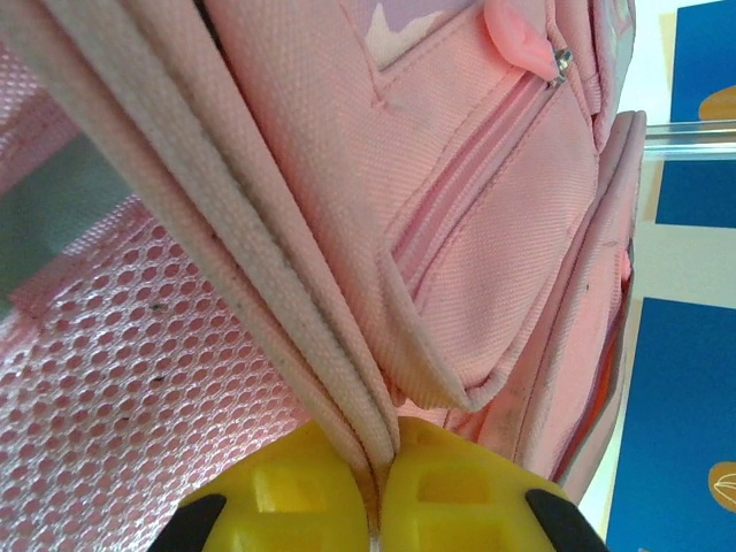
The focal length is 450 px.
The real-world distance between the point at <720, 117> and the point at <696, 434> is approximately forty-three centimetres.
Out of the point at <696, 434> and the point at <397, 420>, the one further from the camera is the point at <696, 434>.
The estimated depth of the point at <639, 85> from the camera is fifty-six centimetres.
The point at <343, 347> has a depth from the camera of seven centimetres.
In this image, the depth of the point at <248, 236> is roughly six centimetres.
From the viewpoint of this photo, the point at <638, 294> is sixty-six centimetres away.
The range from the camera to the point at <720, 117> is sixty centimetres.
